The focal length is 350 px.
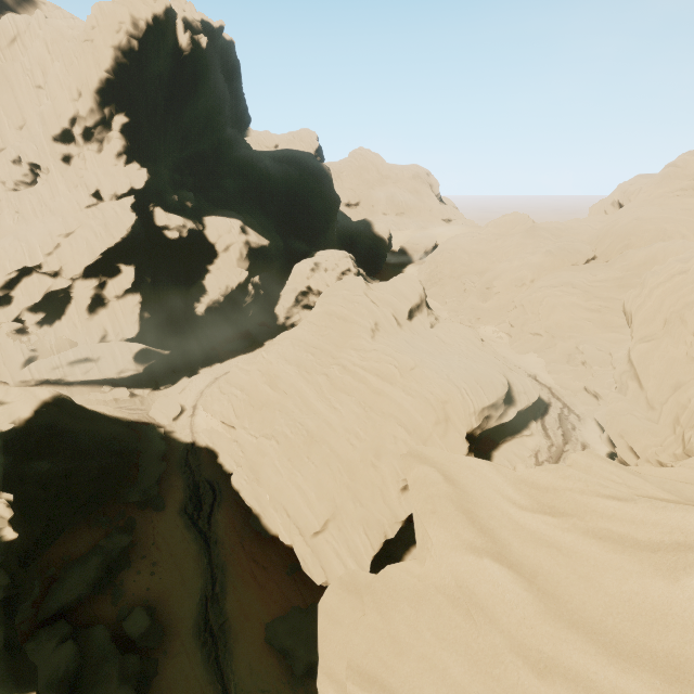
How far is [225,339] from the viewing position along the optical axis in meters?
53.6

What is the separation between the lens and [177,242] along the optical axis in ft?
152

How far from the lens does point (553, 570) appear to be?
5754mm

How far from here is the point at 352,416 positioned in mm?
27578

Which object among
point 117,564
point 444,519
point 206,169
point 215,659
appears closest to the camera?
point 444,519

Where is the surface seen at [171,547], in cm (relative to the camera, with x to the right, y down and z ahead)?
(-1377, 1573, 2728)

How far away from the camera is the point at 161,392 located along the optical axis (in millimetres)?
43281

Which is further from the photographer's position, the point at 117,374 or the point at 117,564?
the point at 117,374

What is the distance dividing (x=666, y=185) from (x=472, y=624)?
66341 mm

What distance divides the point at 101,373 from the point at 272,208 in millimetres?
39501

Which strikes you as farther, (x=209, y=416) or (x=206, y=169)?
(x=206, y=169)

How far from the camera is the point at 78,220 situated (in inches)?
1641

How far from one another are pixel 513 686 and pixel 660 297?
26830 millimetres

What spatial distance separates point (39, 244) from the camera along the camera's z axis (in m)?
39.6

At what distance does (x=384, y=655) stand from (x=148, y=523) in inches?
1103

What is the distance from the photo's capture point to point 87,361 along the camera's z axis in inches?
1570

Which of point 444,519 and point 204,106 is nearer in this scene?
point 444,519

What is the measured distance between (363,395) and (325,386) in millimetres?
3644

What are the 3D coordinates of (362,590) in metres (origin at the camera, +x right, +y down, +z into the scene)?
(0.41, 6.42, 9.16)

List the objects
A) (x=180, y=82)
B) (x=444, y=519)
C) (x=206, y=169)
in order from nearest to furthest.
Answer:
(x=444, y=519) < (x=180, y=82) < (x=206, y=169)

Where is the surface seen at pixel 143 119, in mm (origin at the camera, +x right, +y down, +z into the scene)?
(-25598, -28602, 43688)

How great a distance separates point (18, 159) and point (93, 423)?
41121 millimetres

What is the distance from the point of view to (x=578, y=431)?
110 ft
